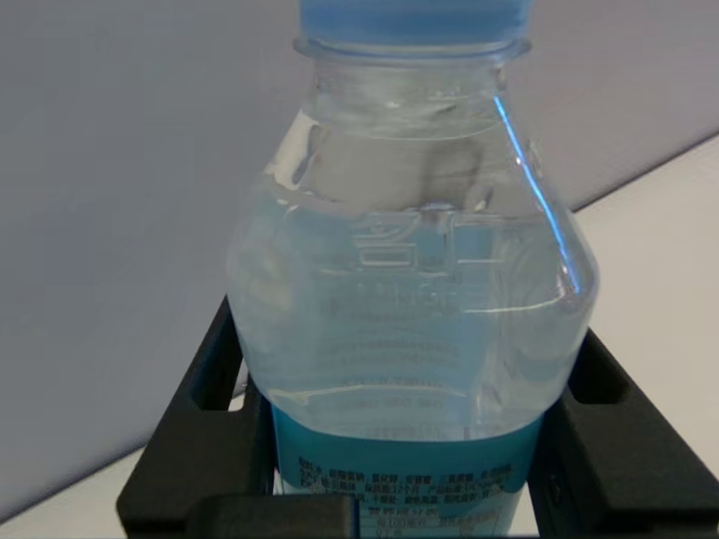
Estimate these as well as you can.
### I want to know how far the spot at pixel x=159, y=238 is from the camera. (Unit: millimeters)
199 millimeters.

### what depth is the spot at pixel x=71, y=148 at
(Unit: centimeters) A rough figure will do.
16 centimeters.

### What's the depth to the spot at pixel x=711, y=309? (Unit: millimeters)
290 millimeters.

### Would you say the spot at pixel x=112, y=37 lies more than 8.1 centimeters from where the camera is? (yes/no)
Yes.

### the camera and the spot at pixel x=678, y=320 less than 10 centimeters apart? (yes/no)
No.

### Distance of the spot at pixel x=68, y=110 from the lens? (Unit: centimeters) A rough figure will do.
16 centimeters.

